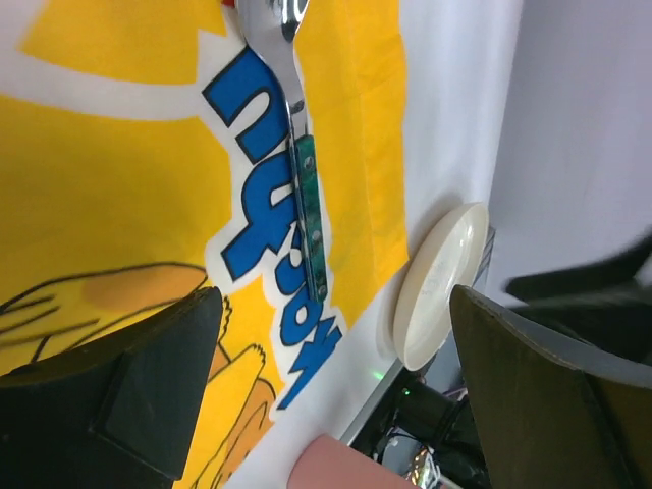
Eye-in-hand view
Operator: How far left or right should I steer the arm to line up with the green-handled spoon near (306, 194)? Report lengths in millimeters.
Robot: Left by 14 millimeters
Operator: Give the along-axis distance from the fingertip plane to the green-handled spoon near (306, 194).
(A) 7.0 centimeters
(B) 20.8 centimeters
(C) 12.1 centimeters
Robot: (A) 7.0 centimeters
